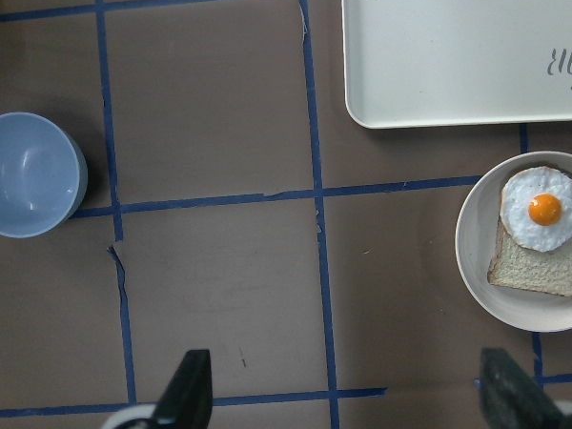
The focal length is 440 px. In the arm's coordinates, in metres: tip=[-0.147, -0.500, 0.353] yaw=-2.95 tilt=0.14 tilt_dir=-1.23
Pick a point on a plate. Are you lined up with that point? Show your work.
Plate: at (528, 310)
Where the gripper would land: (327, 258)
Offset right in the picture ≈ 0.226 m
Offset up in the picture ≈ -0.062 m
Picture right, in the arm's axes = (cos(yaw), sin(yaw)) = (cos(-2.95), sin(-2.95)) = (-0.982, -0.190)
Picture up, in the arm's axes = (-sin(yaw), cos(yaw)) = (0.190, -0.982)
Move = offset right × picture right + offset up × picture up = 0.226 × (-0.982, -0.190) + (-0.062) × (0.190, -0.982) = (-0.234, 0.018) m
Target = tip + move = (-0.147, -0.500) + (-0.234, 0.018) = (-0.381, -0.482) m
Distance to move = √((-0.234)² + 0.018²) = 0.235 m
Lined up (within 0.02 m)? 0.235 ≥ 0.02, so no
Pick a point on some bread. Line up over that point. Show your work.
Bread: at (560, 271)
Where the gripper would land: (327, 258)
Offset right in the picture ≈ 0.257 m
Offset up in the picture ≈ -0.017 m
Picture right, in the arm's axes = (cos(yaw), sin(yaw)) = (cos(-2.95), sin(-2.95)) = (-0.982, -0.190)
Picture up, in the arm's axes = (-sin(yaw), cos(yaw)) = (0.190, -0.982)
Move = offset right × picture right + offset up × picture up = 0.257 × (-0.982, -0.190) + (-0.017) × (0.190, -0.982) = (-0.256, -0.032) m
Target = tip + move = (-0.147, -0.500) + (-0.256, -0.032) = (-0.403, -0.532) m
Distance to move = √((-0.256)² + (-0.032)²) = 0.258 m
Lined up already (within 0.02 m)? 0.258 ≥ 0.02, so no
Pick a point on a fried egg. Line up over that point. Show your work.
Fried egg: at (543, 205)
Where the gripper would land: (327, 258)
Offset right in the picture ≈ 0.233 m
Offset up in the picture ≈ 0.057 m
Picture right, in the arm's axes = (cos(yaw), sin(yaw)) = (cos(-2.95), sin(-2.95)) = (-0.982, -0.190)
Picture up, in the arm's axes = (-sin(yaw), cos(yaw)) = (0.190, -0.982)
Move = offset right × picture right + offset up × picture up = 0.233 × (-0.982, -0.190) + 0.057 × (0.190, -0.982) = (-0.218, -0.100) m
Target = tip + move = (-0.147, -0.500) + (-0.218, -0.100) = (-0.365, -0.600) m
Distance to move = √((-0.218)² + (-0.100)²) = 0.240 m
Lined up already (within 0.02 m)? 0.240 ≥ 0.02, so no
